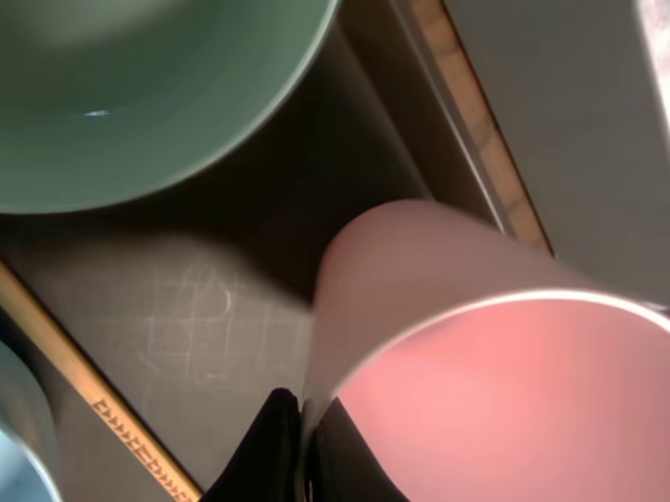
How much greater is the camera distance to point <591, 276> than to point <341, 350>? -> Relative to point <341, 350>, point <591, 276> is further back by 9.9 centimeters.
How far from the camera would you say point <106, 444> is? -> Point <106, 444> sits 14.5 centimeters from the camera.
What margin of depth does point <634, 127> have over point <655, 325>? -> With point <655, 325> set to zero depth, point <634, 127> sits at 3.0 centimeters.
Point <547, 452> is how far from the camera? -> The camera is separated from point <547, 452> by 11.9 centimeters.
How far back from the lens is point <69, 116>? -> The camera is separated from point <69, 116> by 11.3 centimeters.
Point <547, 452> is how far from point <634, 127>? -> Taking depth into account, point <634, 127> and point <547, 452> are 8.8 centimeters apart.
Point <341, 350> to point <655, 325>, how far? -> A straight line from point <341, 350> to point <655, 325> would be 6.3 centimeters long.
